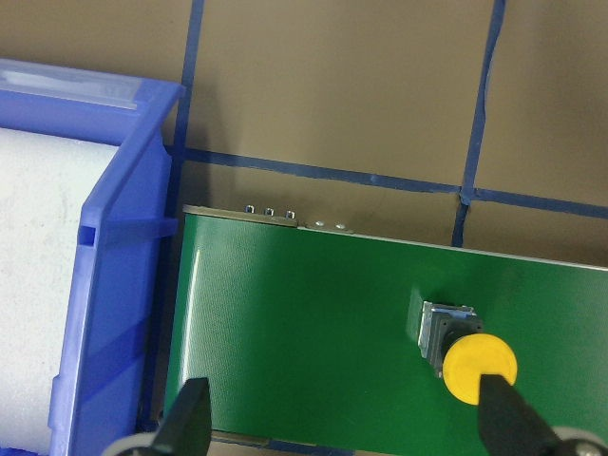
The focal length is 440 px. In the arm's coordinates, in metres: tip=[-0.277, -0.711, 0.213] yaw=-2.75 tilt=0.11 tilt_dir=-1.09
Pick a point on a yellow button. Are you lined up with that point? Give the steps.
Yellow button: pixel (476, 355)
Where the gripper would land: (328, 313)
Gap right in the image ≈ 0.078 m
Gap up in the image ≈ -0.013 m
Image right, in the arm's axes = (cos(yaw), sin(yaw)) = (cos(-2.75), sin(-2.75)) = (-0.924, -0.382)
Image up, in the arm's axes = (-sin(yaw), cos(yaw)) = (0.382, -0.924)
Move = gap right · image right + gap up · image up = 0.078 · (-0.924, -0.382) + (-0.013) · (0.382, -0.924) = (-0.077, -0.018) m
New position = tip + move = (-0.277, -0.711) + (-0.077, -0.018) = (-0.354, -0.729) m
Distance to move = √((-0.077)² + (-0.018)²) = 0.079 m
Lined up (within 0.02 m)? 0.079 ≥ 0.02, so no
